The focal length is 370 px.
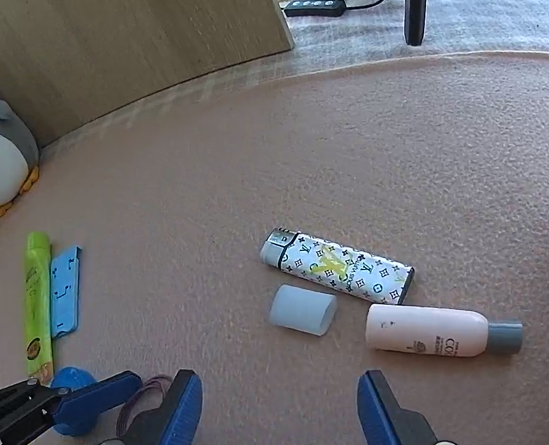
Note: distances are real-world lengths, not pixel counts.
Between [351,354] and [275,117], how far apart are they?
18.7 centimetres

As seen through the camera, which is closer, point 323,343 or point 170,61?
point 323,343

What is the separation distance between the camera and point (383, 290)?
0.17 m

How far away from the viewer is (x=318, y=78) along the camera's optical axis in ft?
0.94

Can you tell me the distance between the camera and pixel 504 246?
0.543ft

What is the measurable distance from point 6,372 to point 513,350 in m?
0.40

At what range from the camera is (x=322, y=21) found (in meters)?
0.34

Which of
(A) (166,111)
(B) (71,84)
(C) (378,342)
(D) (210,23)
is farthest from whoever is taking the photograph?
(B) (71,84)

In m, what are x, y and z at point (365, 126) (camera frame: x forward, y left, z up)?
(0.241, -0.061, 0.066)

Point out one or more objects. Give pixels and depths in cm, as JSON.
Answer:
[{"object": "translucent white cap", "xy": [303, 309], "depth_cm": 17.9}, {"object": "patterned lighter", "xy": [339, 265], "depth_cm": 18.4}, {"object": "pink bottle", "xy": [431, 329], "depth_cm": 14.3}]

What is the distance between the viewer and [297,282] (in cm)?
20.0

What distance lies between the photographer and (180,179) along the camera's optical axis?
0.939 feet

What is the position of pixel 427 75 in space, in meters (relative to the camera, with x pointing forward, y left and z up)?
(0.247, -0.112, 0.115)

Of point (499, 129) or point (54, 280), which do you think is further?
point (54, 280)

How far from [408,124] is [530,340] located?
153mm

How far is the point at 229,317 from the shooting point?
0.674 ft

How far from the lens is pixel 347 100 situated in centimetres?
26.2

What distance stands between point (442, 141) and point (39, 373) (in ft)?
1.12
